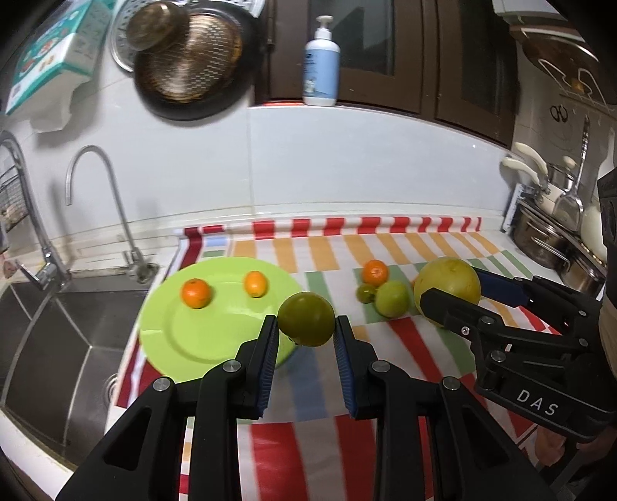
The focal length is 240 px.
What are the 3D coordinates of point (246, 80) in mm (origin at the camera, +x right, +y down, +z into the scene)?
(-93, -285, 284)

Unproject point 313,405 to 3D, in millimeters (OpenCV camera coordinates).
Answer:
(7, 141, 202)

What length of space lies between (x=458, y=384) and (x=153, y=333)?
302mm

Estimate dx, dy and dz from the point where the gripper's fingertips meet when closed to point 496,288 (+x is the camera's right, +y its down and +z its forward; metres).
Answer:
(0.140, -0.015, 0.001)

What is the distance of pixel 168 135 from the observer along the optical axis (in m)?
0.323

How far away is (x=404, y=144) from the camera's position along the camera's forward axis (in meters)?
0.401

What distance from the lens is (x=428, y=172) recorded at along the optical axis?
443 millimetres

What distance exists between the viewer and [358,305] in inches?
12.50

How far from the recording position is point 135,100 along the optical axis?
0.864 ft

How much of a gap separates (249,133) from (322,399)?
0.401m

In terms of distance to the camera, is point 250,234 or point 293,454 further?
point 250,234

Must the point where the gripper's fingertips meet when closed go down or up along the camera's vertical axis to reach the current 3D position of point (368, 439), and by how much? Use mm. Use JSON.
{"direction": "down", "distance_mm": 131}

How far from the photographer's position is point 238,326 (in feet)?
0.905

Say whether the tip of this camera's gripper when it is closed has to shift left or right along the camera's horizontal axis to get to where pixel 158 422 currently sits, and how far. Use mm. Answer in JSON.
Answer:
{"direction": "left", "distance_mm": 42}

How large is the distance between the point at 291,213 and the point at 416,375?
0.354 metres

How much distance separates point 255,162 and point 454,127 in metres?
0.492

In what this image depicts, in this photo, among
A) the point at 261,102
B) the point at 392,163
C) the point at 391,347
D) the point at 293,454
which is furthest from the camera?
the point at 392,163

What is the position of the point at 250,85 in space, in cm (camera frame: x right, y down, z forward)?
(-9.0, -28.9, 30.3)

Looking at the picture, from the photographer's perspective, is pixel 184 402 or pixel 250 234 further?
pixel 250 234

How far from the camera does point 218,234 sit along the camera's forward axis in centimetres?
43.1

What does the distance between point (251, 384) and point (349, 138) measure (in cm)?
42.2

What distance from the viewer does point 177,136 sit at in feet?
1.077

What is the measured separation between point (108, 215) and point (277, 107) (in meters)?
0.413

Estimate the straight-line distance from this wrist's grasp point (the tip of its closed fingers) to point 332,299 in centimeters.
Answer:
20.1

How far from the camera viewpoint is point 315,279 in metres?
0.361

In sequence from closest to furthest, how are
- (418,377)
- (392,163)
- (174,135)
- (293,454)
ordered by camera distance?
(293,454) → (418,377) → (174,135) → (392,163)
